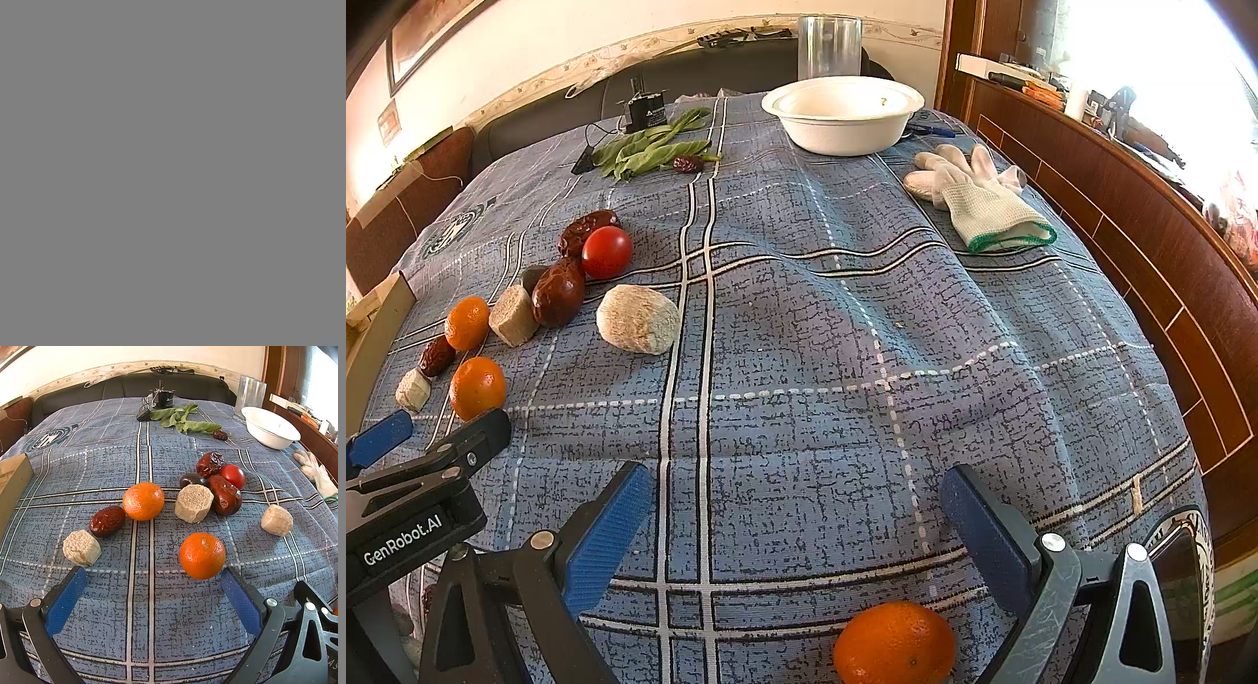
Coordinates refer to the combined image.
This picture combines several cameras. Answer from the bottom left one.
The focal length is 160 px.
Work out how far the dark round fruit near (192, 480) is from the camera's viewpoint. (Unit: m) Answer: 0.15 m.
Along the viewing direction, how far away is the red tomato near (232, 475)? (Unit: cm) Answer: 16 cm.
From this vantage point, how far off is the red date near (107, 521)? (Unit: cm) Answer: 12 cm.
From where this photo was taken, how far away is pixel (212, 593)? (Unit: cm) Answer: 10 cm.
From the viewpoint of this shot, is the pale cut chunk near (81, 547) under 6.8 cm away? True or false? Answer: False.
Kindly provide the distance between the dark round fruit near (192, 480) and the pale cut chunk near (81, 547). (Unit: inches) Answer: 5 in.
